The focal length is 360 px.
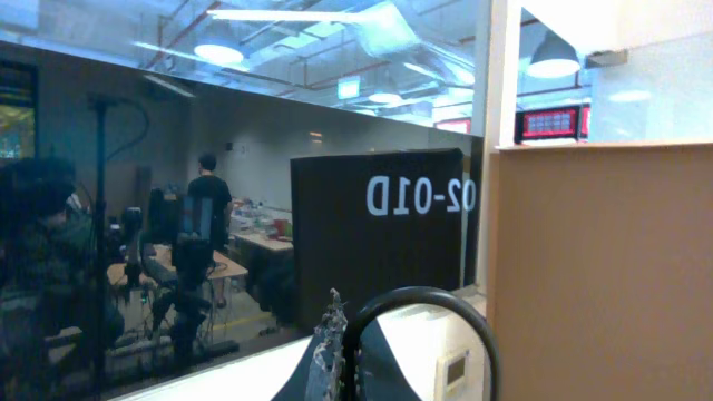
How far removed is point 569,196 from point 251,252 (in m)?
0.72

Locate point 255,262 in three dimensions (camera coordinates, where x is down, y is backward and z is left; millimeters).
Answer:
(101, -597, 168)

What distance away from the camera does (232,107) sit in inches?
21.78

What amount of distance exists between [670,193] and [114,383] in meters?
0.98

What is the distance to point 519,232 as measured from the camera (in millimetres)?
942

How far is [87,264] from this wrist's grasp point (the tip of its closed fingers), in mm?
486

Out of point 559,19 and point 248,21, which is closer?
point 248,21

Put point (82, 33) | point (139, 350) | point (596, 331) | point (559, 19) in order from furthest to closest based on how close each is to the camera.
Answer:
point (559, 19), point (596, 331), point (139, 350), point (82, 33)

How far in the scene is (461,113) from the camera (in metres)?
0.96

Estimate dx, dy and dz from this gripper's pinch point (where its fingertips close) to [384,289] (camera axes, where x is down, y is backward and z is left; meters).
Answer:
(0.162, -0.714, -0.062)

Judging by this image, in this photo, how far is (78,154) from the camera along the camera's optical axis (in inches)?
16.94

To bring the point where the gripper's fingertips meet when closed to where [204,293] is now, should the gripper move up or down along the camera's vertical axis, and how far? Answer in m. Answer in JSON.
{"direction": "down", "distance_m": 0.106}

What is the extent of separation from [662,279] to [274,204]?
76.6 cm

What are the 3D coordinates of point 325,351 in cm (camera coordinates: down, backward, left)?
(2.9, -7.0, 0.6)

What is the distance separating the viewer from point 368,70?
740mm

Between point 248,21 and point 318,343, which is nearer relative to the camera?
point 318,343

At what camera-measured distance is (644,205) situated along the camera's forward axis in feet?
2.37

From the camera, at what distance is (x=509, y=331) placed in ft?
3.21

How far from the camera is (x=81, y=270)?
17.41 inches

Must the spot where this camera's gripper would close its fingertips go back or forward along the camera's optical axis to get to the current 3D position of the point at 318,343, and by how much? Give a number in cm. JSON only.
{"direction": "back", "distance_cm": 2.2}

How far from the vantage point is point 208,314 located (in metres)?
0.55

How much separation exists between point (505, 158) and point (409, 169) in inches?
12.18

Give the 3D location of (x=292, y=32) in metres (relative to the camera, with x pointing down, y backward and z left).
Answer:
(-0.291, -0.622, 0.112)

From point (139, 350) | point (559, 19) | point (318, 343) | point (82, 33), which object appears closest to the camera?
point (318, 343)

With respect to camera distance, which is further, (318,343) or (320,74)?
(320,74)

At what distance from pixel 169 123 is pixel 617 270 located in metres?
0.90

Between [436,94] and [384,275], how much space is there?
45.7cm
